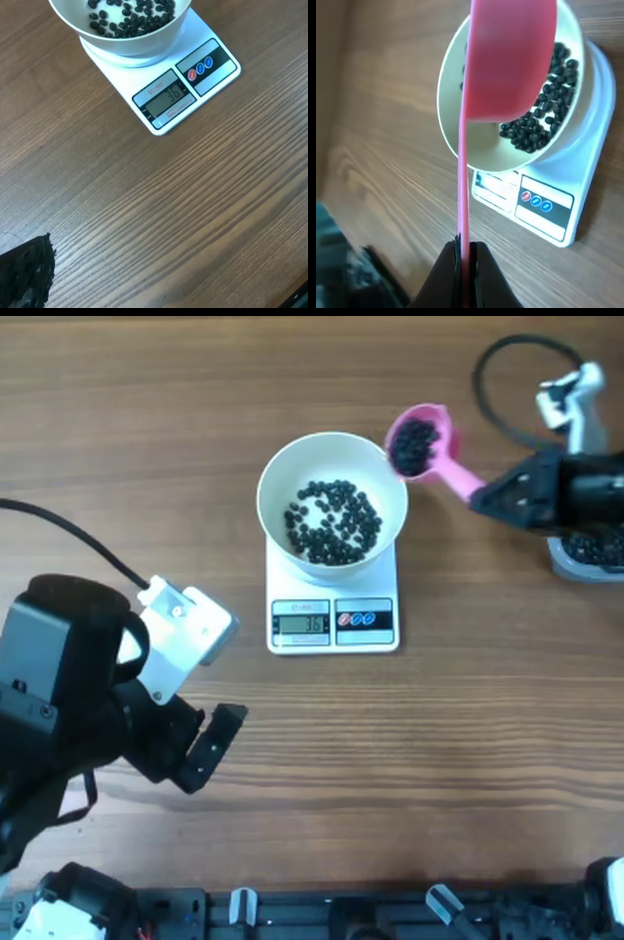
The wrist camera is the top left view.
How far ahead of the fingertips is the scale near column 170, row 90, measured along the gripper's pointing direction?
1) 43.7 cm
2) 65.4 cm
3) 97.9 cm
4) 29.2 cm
4
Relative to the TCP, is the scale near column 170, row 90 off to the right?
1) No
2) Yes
1
